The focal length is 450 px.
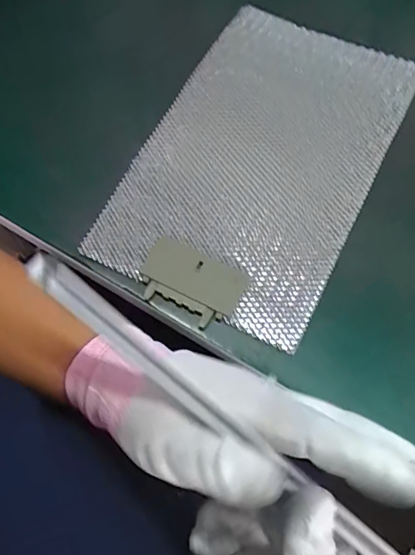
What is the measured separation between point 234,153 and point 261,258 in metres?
0.112

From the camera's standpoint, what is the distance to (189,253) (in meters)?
0.389

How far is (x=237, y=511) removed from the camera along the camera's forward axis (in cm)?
22.5

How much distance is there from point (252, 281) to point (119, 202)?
0.453 feet

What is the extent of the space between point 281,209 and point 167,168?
11.4 centimetres

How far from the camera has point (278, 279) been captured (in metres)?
0.379

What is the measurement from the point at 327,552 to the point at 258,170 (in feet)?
1.063

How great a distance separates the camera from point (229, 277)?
381mm

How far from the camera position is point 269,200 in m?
0.412

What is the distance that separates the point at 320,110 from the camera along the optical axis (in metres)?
0.466

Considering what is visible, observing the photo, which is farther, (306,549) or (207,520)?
(207,520)

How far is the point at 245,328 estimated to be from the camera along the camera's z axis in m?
0.368

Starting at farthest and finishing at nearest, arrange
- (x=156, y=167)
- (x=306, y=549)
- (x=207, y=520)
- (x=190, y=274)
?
(x=156, y=167), (x=190, y=274), (x=207, y=520), (x=306, y=549)

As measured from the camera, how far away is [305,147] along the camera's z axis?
0.449m

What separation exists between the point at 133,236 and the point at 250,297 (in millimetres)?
115

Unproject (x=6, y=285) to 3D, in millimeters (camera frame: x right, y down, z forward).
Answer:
(-113, 5, 249)

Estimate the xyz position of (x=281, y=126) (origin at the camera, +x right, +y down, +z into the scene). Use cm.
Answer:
(7.1, -14.6, 46.1)

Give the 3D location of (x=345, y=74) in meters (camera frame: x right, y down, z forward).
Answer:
(0.140, -0.205, 0.489)

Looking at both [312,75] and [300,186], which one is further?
[312,75]

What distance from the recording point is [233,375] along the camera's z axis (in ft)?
0.701

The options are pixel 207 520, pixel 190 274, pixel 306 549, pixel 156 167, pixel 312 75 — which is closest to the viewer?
pixel 306 549

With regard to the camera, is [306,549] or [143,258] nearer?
[306,549]

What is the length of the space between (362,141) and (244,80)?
0.138 metres
